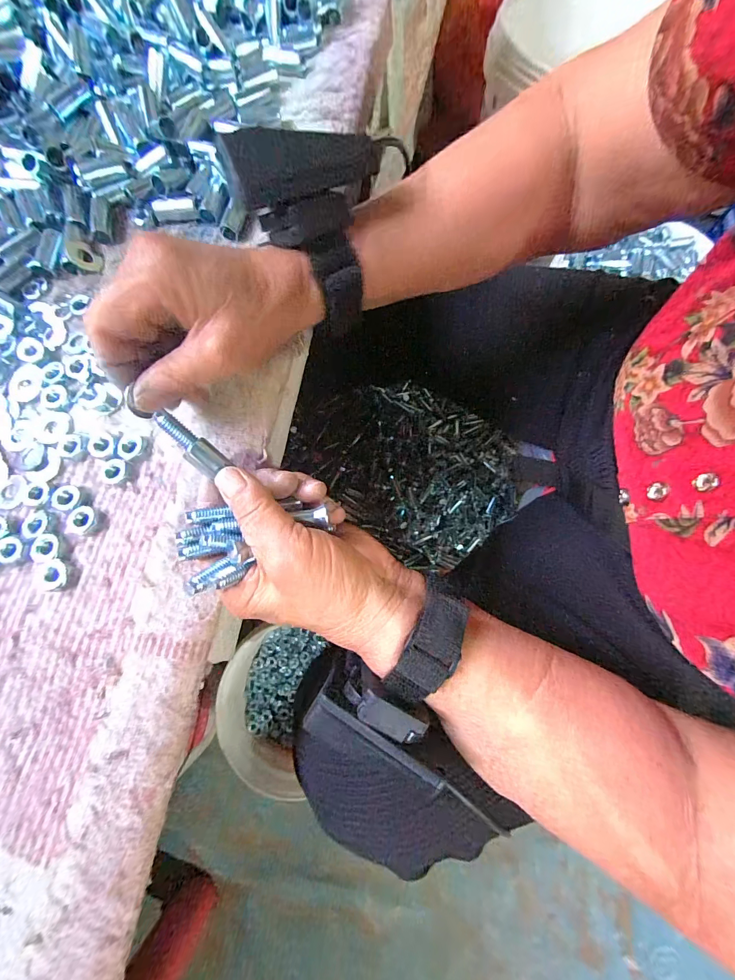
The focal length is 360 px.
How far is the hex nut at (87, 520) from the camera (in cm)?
21.1
